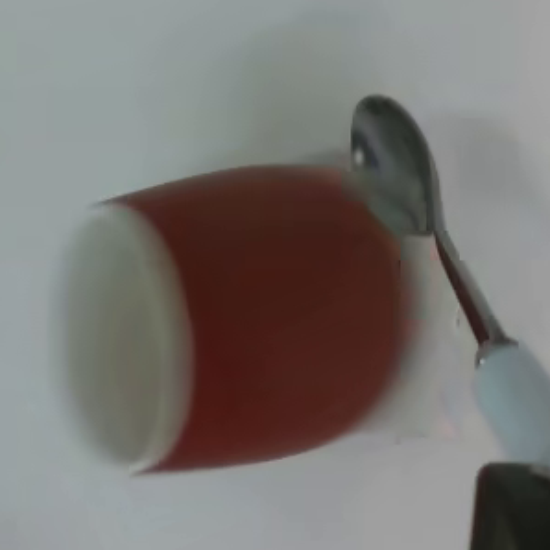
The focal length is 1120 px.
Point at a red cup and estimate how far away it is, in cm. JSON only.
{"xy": [231, 303], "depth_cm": 30.8}
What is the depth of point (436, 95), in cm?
33.1
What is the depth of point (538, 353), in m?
0.308
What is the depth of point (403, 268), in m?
0.346
